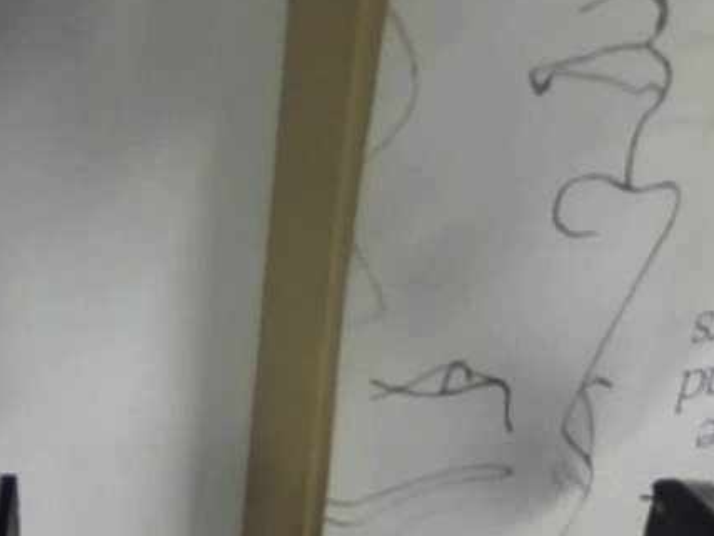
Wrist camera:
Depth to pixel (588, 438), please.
About 19.9 cm.

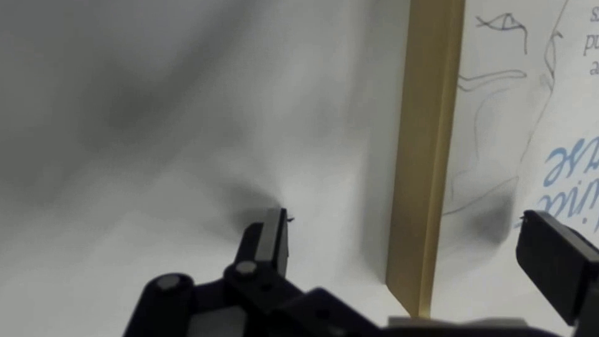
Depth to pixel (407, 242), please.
About 16.9 cm.

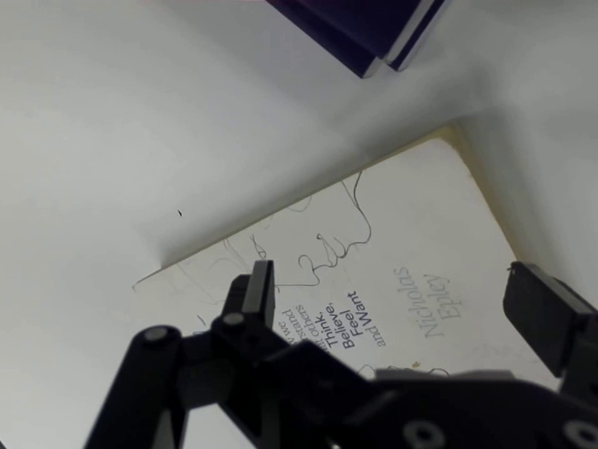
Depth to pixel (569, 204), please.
About 19.5 cm.

